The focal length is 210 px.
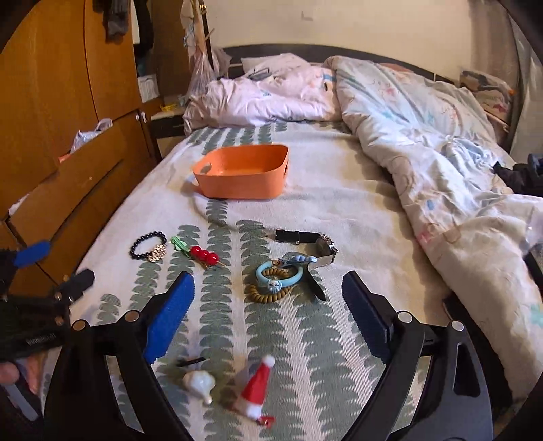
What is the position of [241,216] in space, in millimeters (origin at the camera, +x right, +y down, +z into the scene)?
(-49, -2, 385)

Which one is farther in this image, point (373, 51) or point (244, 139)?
point (373, 51)

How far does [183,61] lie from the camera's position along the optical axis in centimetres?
121.6

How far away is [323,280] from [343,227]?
0.116m

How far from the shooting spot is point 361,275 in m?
0.273

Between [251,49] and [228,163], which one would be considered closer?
[228,163]

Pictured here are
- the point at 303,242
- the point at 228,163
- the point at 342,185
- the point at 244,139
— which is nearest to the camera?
the point at 303,242

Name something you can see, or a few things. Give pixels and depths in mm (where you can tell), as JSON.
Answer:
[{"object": "tan coil tie", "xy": [266, 296]}, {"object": "black-strap watch", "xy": [324, 247], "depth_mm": 299}, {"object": "white clip", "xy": [200, 383], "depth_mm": 160}, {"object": "orange basket", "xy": [243, 173]}, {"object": "rumpled duvet", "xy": [424, 142]}, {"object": "red cherry clip", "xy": [204, 256], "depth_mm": 319}]

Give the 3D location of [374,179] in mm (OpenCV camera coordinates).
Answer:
(263, -93, 466)

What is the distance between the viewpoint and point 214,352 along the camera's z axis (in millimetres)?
208

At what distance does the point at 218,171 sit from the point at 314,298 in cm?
39.8

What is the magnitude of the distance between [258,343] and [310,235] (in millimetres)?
180

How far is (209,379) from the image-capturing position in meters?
0.168

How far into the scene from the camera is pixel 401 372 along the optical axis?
0.042 meters

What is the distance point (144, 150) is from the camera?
1.385m

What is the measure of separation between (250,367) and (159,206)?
37.6 cm

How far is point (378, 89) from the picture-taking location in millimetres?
771

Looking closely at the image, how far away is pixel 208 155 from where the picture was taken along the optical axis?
1.585 ft
